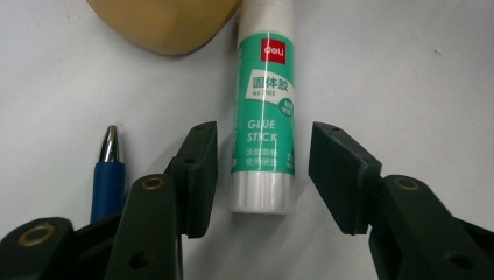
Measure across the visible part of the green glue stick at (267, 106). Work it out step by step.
Physical span ≈ 2.3 cm
Endpoints: (235, 105), (293, 107)
Span in the image = √((293 − 235)² + (107 − 105)²) = 58 px
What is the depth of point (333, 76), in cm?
13.0
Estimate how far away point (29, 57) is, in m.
0.117
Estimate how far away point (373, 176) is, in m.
0.067
